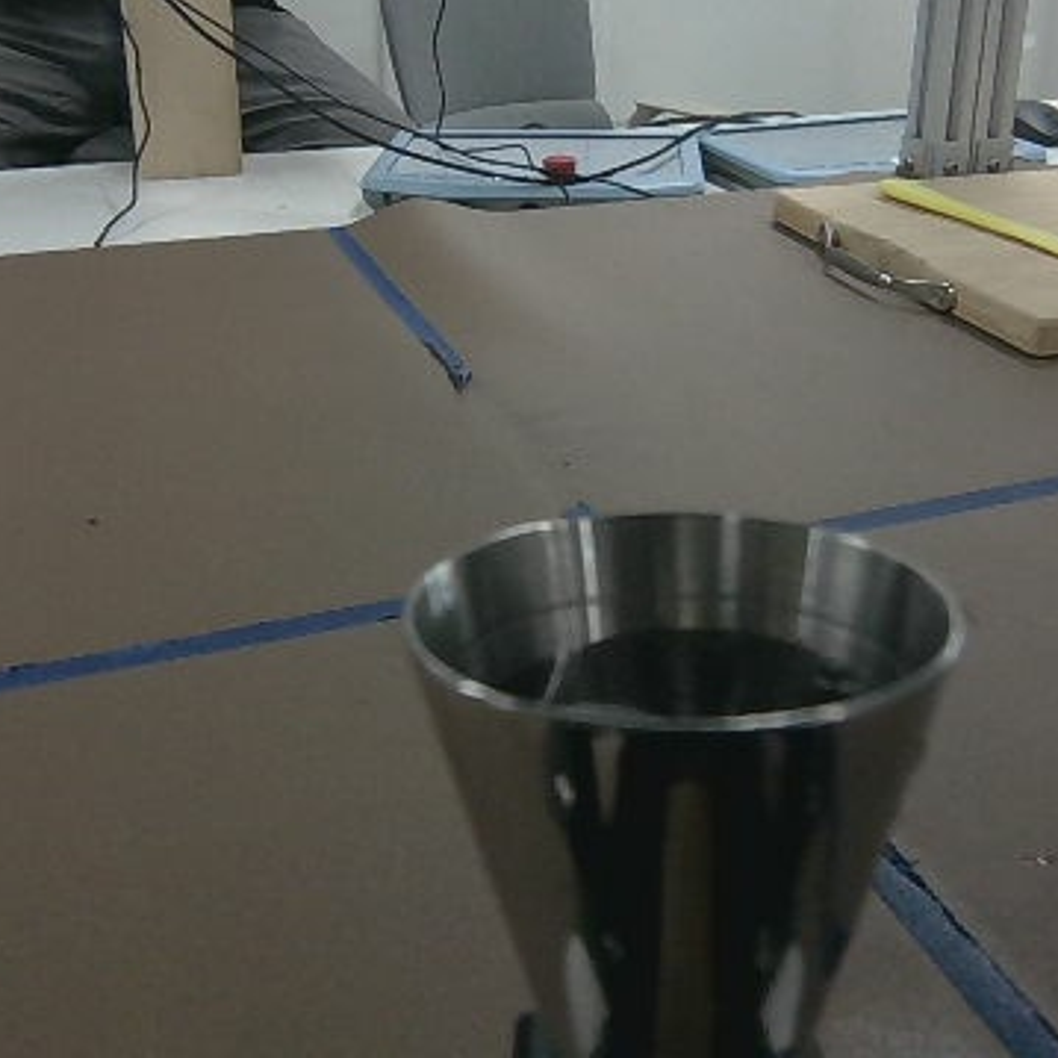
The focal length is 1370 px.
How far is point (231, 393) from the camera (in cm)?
52.8
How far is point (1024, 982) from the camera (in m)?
0.26
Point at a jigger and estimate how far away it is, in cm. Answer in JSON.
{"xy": [661, 735], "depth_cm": 10.0}
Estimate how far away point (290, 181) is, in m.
1.31
